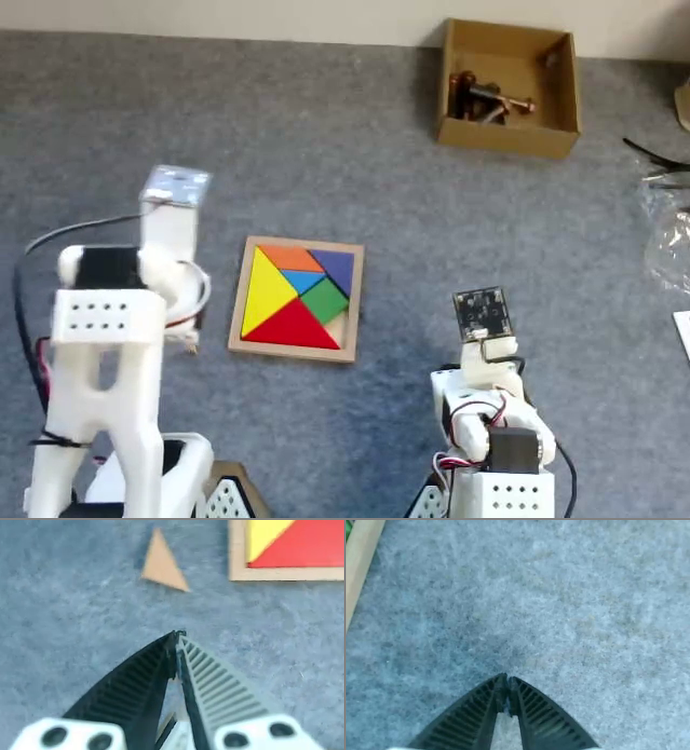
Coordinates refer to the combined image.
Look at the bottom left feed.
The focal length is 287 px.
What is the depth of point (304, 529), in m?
0.17
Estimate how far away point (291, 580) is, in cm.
19.6
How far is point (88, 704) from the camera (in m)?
0.09
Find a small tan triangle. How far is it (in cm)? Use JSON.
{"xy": [163, 566], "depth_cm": 19.8}
